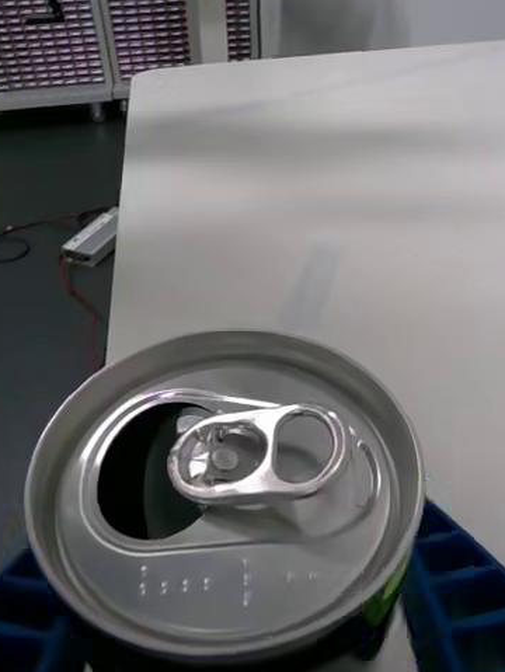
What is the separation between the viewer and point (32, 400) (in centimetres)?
138.4

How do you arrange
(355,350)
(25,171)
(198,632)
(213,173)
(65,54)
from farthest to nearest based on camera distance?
(65,54) → (25,171) → (213,173) → (355,350) → (198,632)

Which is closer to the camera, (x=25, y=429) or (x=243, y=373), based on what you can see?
(x=243, y=373)

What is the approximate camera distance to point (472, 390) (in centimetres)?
22.3

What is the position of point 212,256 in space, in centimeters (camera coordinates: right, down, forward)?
(-2.3, -4.6, 31.6)

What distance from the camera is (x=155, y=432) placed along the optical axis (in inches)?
3.25

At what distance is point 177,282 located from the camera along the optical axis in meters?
0.295

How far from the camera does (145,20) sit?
2.926 metres

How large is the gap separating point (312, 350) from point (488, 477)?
133mm

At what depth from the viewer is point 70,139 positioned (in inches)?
115.82

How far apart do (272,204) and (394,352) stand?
0.163m

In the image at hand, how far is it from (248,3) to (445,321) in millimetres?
3253

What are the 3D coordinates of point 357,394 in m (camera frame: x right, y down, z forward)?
(0.015, 0.009, 0.082)

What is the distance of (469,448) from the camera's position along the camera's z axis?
0.658 ft

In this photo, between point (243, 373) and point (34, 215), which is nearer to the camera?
point (243, 373)

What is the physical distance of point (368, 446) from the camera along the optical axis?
76mm

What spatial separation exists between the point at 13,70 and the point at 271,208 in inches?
129.82
